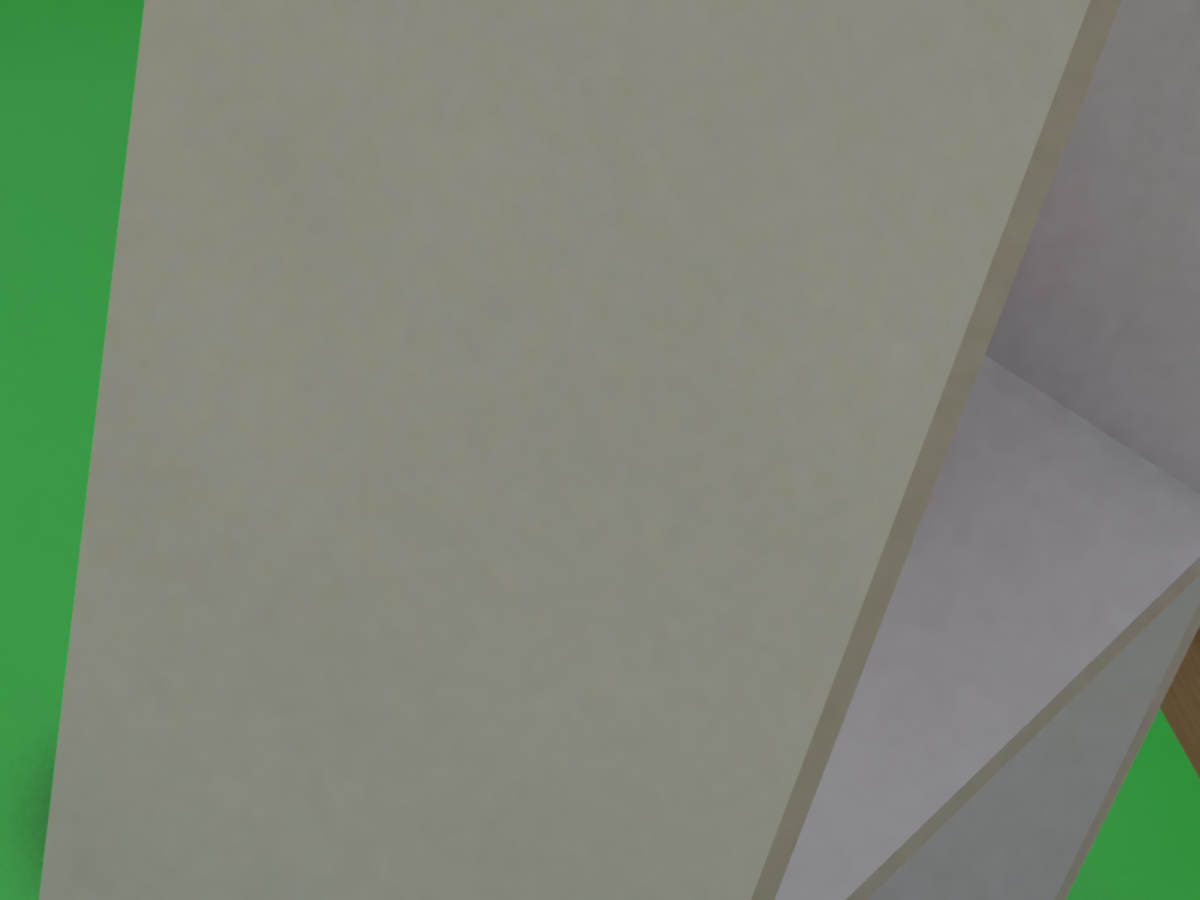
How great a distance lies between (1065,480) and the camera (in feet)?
2.358

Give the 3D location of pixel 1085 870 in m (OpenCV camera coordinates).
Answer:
(0.163, 0.141, 0.995)

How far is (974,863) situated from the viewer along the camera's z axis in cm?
83.4

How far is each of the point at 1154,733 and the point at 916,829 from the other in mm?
442

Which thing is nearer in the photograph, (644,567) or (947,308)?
(947,308)

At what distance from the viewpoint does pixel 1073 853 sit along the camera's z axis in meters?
0.808

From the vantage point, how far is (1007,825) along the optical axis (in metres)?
0.819

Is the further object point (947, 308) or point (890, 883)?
point (890, 883)

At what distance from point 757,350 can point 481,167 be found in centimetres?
5.9

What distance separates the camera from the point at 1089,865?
99.7cm

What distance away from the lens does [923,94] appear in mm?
434

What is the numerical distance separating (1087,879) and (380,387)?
20.38 inches

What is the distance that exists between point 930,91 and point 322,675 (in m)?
0.216

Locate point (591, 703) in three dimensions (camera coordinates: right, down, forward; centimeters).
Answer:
(-0.2, 4.7, 54.5)

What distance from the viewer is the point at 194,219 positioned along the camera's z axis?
0.554 meters

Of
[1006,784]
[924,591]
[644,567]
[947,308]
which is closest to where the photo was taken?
[947,308]

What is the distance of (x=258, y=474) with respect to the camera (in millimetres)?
578

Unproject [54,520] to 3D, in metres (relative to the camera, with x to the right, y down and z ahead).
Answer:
(-0.187, 0.024, 1.017)

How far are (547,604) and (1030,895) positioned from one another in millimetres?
328

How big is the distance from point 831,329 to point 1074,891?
1.839 ft

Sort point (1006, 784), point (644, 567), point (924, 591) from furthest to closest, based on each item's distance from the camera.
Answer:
point (1006, 784)
point (924, 591)
point (644, 567)

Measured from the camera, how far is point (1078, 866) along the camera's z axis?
821 mm

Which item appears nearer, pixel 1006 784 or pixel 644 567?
pixel 644 567
